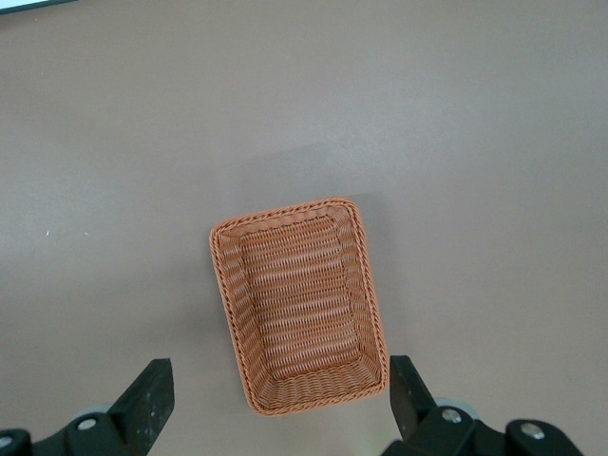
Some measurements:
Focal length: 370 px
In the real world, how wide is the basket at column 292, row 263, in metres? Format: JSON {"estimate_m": 0.243}
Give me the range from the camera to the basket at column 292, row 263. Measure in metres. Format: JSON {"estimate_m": 0.650}
